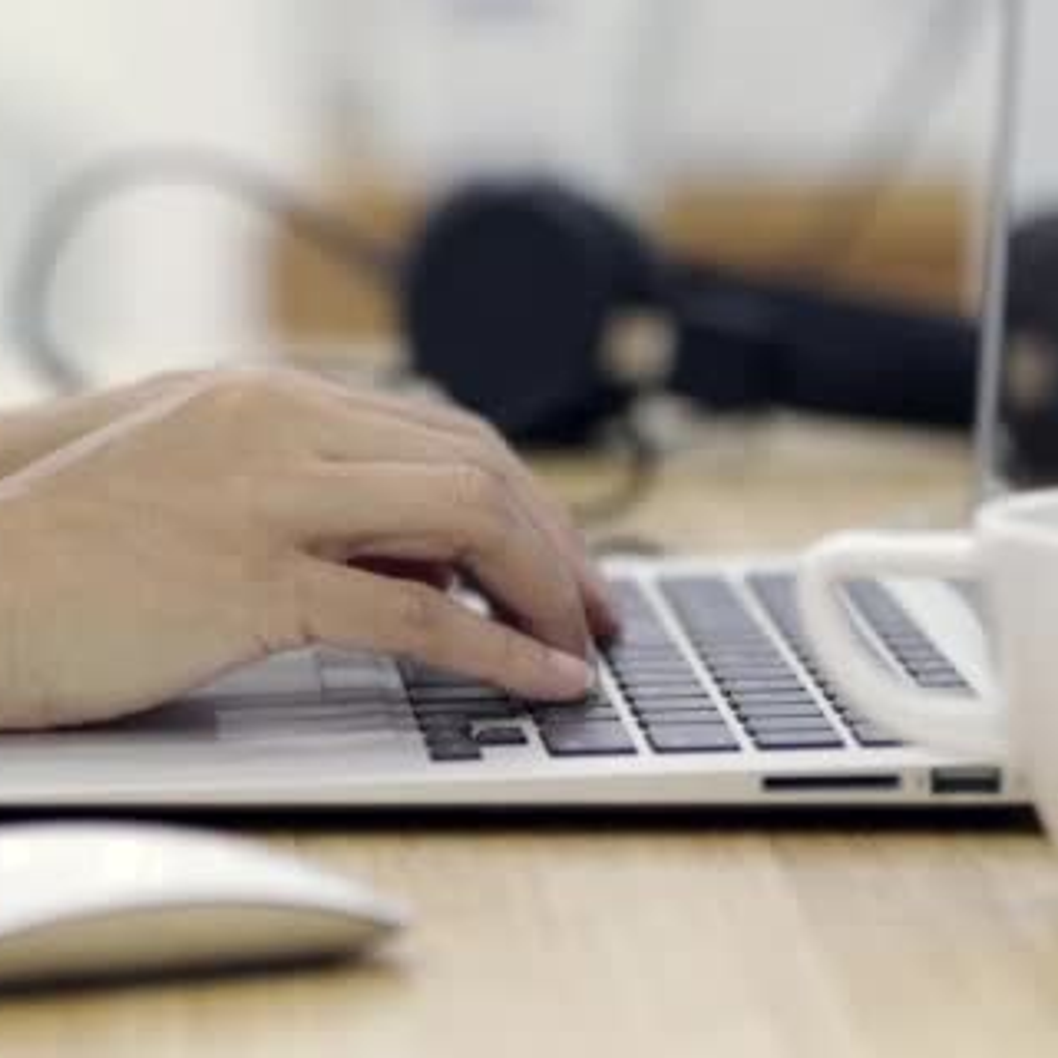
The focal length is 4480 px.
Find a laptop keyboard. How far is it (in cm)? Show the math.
Pixel: (686, 679)
Edges: (414, 719), (930, 646)
Size in pixels = sqrt((930 - 414)^2 + (719 - 646)^2) = 521 px
True size ≈ 10.1 cm
Depth = focal length * true size / size in pixels = 4480 * 10.1 / 521 = 86.8 cm
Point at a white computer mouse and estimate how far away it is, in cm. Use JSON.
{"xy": [44, 910], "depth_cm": 72.7}
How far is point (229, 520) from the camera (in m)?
0.857
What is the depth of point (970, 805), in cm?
82.8
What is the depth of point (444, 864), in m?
0.809
